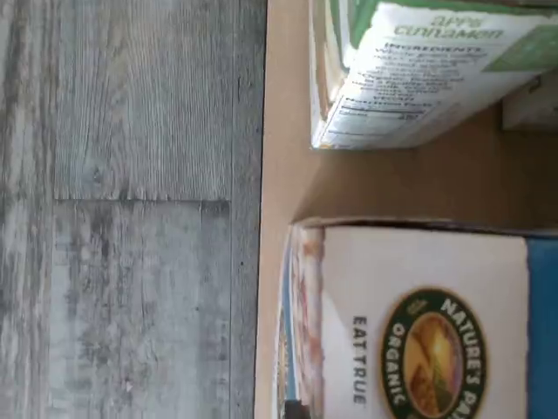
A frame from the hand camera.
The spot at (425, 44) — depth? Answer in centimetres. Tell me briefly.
The range from the camera to the spot at (425, 44) is 13.3 cm.

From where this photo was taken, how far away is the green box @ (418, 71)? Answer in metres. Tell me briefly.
The green box @ (418, 71) appears at a camera distance of 0.155 m.

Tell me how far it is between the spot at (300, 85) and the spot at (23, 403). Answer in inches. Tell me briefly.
Straight-line distance, the spot at (300, 85) to the spot at (23, 403): 12.0 in.

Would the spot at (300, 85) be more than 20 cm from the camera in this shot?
yep

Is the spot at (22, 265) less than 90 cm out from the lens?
yep

